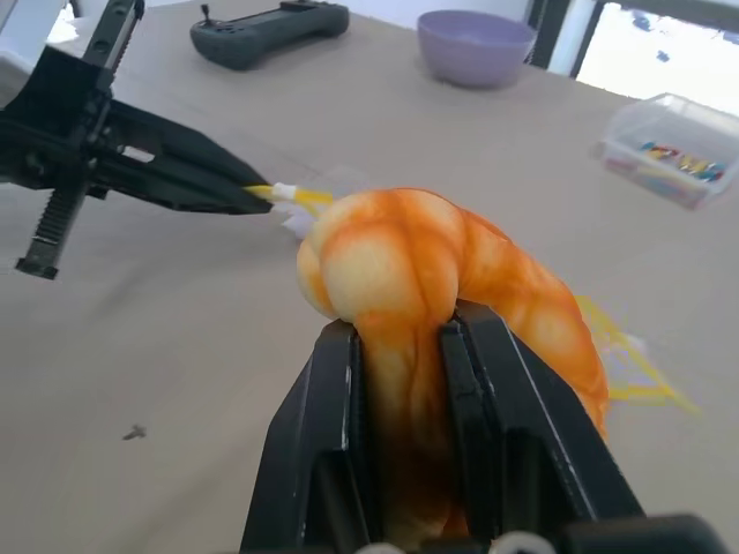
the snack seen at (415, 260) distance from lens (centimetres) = 7.7
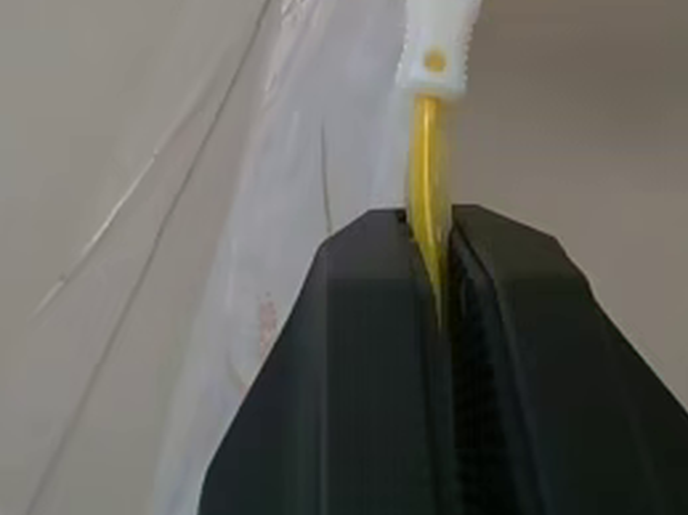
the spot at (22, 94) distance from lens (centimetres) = 27.5
